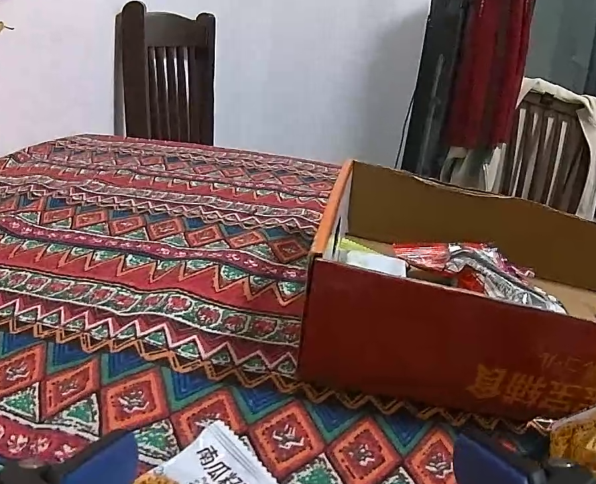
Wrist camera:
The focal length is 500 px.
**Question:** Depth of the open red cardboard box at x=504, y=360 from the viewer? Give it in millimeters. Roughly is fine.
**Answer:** about 225 millimeters

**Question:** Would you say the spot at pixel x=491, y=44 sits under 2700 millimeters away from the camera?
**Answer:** yes

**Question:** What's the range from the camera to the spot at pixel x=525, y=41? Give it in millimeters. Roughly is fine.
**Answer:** about 1389 millimeters

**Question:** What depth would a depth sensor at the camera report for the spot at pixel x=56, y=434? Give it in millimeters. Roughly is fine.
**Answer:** about 189 millimeters

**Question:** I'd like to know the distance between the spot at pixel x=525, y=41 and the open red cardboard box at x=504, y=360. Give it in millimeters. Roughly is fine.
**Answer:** about 1504 millimeters

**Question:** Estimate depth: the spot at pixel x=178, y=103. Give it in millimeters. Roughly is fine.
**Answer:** about 1071 millimeters

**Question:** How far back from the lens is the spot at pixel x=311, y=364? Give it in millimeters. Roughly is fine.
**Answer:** about 248 millimeters

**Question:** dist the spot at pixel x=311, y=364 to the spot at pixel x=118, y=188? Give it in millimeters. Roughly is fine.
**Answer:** about 361 millimeters

